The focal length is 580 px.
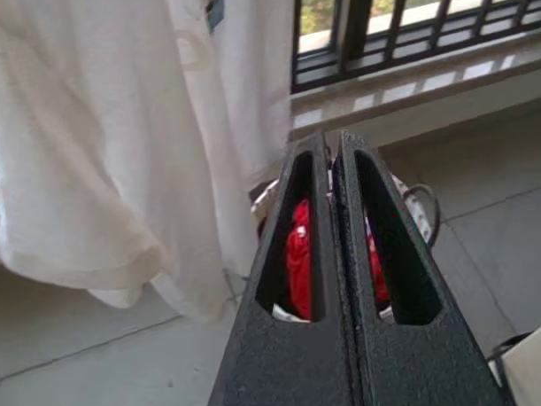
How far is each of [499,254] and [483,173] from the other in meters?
0.261

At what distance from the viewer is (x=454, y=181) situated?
166.5cm

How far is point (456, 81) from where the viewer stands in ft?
4.822

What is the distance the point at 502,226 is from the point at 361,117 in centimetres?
52.9

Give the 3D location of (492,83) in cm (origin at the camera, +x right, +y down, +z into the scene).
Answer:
(60.6, -32.6, 153.7)

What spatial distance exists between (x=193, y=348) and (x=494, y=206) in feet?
3.025

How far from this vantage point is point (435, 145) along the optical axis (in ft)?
5.525

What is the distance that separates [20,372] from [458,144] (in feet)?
4.282

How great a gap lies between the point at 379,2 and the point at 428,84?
28.9 cm

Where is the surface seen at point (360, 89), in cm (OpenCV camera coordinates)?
(22.6, -28.6, 142.0)

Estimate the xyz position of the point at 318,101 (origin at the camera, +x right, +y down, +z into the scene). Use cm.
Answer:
(11.7, -24.9, 139.2)

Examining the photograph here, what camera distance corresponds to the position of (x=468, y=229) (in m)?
1.586

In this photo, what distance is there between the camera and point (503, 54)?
1.535 metres

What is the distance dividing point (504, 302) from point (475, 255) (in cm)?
14.1

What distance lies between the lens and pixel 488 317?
1460 mm

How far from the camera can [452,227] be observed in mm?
1570

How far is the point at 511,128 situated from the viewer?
5.659 feet

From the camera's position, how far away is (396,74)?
146.4 centimetres
